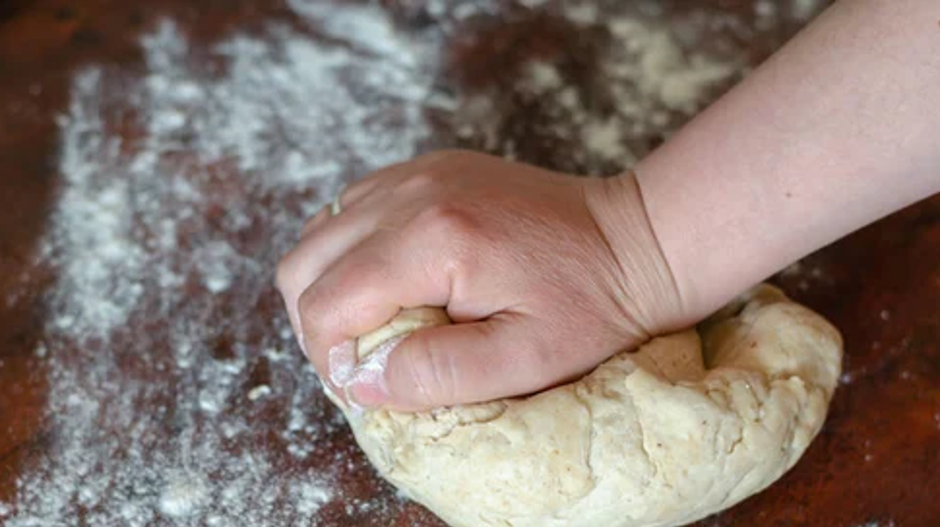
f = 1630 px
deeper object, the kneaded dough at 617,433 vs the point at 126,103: point at 126,103
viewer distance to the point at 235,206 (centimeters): 74.6
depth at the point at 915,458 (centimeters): 65.5
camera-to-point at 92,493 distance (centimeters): 65.9
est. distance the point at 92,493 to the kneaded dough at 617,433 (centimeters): 21.3
